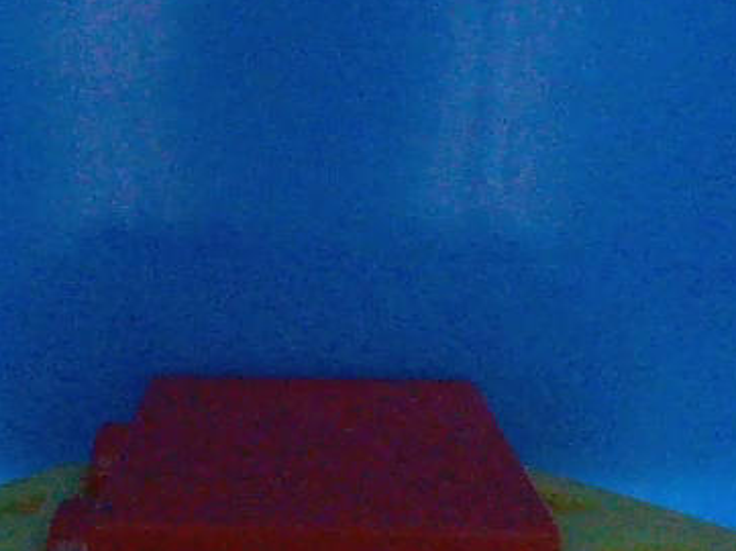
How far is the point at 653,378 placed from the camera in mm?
101

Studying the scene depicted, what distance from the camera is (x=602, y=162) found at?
0.093 metres

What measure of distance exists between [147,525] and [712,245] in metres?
0.070

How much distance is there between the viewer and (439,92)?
0.290 ft

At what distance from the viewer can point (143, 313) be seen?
0.303 feet

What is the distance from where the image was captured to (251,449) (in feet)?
0.260

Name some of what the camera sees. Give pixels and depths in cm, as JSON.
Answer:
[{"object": "red lego", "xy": [308, 517], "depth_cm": 6.9}]

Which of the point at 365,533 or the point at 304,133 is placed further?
the point at 304,133

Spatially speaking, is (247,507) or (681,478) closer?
(247,507)

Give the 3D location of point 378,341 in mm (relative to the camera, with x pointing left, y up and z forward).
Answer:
(-1, -8, 96)

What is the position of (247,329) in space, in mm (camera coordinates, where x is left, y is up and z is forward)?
(14, -6, 94)

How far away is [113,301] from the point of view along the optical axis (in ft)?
0.301

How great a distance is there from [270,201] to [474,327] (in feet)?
0.093

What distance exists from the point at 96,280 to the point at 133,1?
3.2 cm

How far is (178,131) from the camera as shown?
3.43 inches

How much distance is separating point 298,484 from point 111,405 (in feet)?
0.109

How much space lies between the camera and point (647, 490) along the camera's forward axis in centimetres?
10.5
